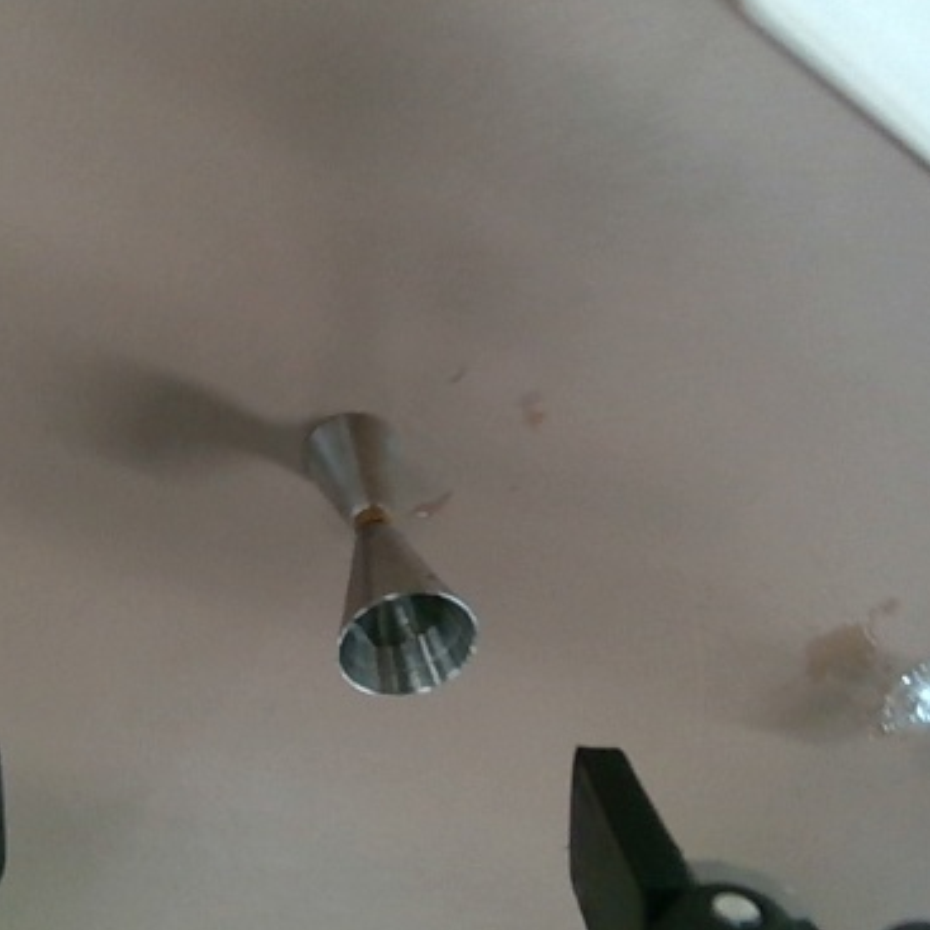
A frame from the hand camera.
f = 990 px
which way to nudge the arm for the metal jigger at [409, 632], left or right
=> To grasp the metal jigger at [409, 632], the jaws have to slide right.
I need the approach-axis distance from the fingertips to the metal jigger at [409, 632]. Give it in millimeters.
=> Looking down the gripper's axis, the fingertips are behind the metal jigger at [409, 632] by 171 mm.
